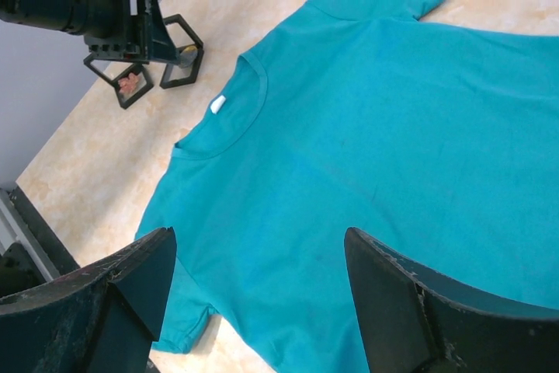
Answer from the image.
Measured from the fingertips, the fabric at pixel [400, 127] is 27.7cm away.
